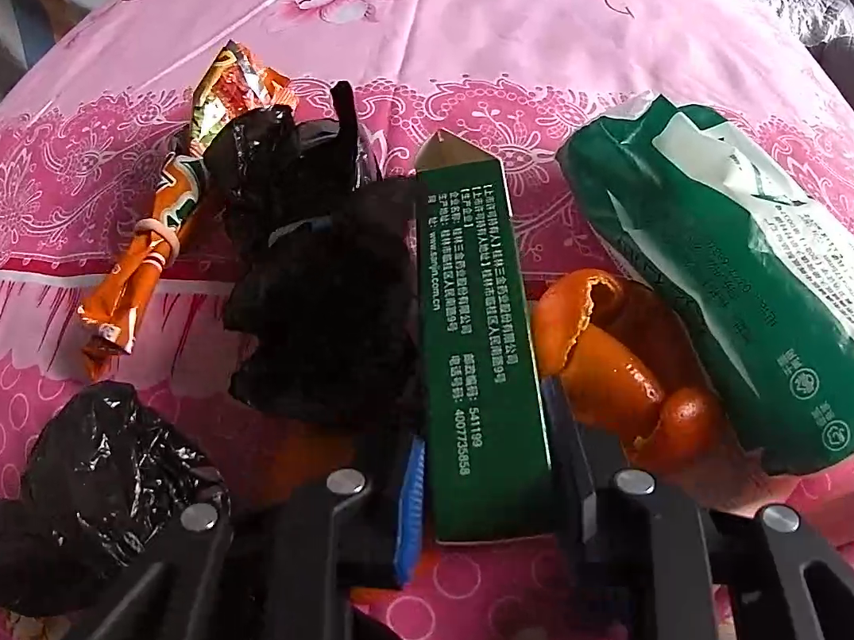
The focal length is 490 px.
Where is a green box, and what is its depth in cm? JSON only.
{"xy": [484, 421], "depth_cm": 9.5}
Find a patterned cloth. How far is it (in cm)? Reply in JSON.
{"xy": [493, 40], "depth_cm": 27.8}
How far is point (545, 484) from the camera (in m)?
0.089
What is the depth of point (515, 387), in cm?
9.8
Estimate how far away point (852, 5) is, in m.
0.970
